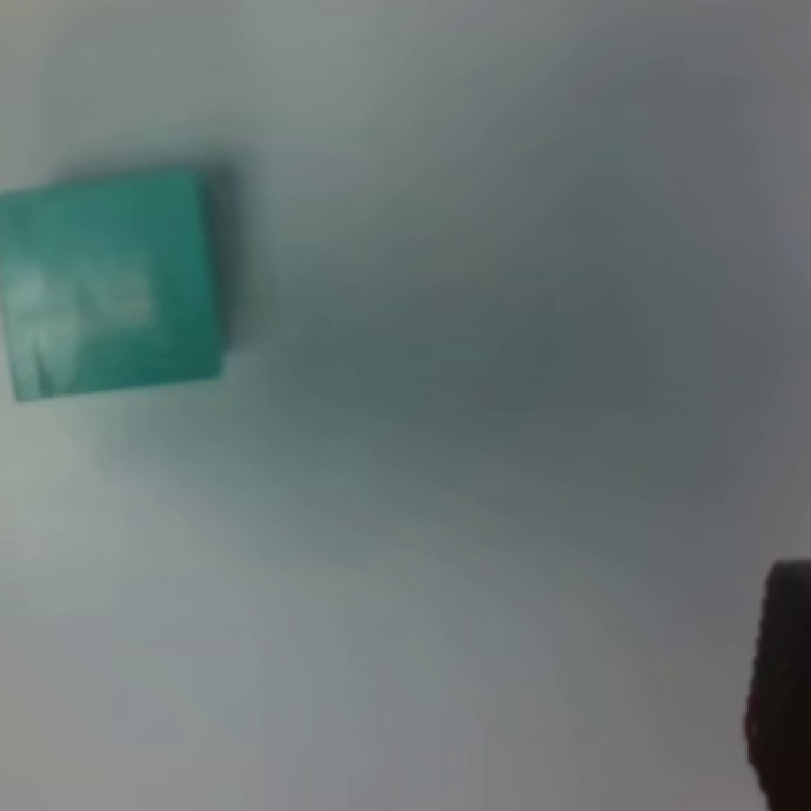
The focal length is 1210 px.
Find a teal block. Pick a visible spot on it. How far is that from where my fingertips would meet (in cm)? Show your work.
Where the fingertips would meet: pixel (285, 647), depth ≈ 12.0 cm
Teal block: pixel (109, 286), depth ≈ 22.7 cm
Forward = object depth - fingertip depth = 22.7 - 12.0 = 10.7 cm
Right of the fingertips ≈ -2.9 cm
Down from the fingertips ≈ -4.0 cm
Distance = √(forward² + right² + down²) = √(10.7² + (-2.9)² + (-4.0)²) = 11.8 cm
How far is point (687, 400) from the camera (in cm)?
25.5
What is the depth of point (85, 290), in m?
0.228
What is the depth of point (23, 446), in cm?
26.0
